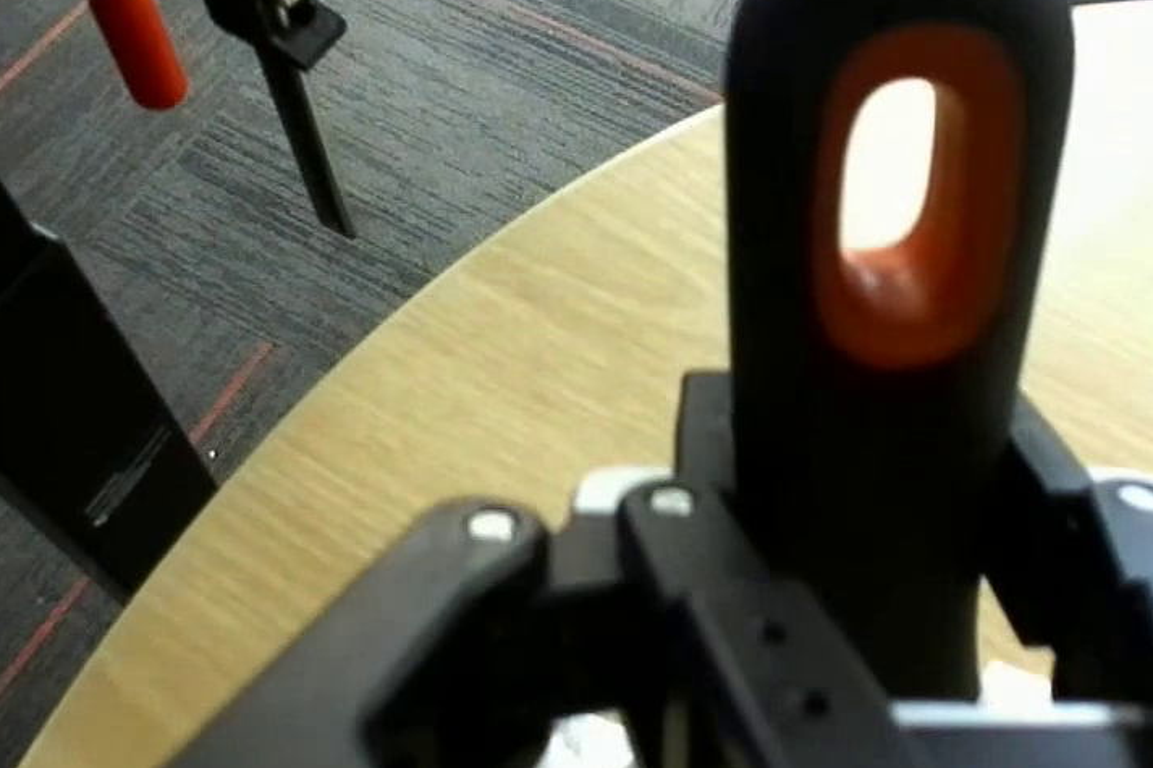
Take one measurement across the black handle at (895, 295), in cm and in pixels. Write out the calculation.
Physical span ≈ 3.2 cm
Edge pixels: (728, 269), (1030, 316)
Span in the image = √((1030 − 728)² + (316 − 269)²) = 306 px
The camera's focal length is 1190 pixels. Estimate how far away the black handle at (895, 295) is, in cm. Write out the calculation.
Distance from the camera = focal length × physical span ÷ span in the image = 1190 × 3.2 ÷ 306 = 12.4 cm
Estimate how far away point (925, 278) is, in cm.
12.4
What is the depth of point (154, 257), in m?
1.291
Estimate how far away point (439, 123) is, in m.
1.414
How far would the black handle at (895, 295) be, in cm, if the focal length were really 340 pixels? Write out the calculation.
Distance from the camera = focal length × physical span ÷ span in the image = 340 × 3.2 ÷ 306 = 3.6 cm
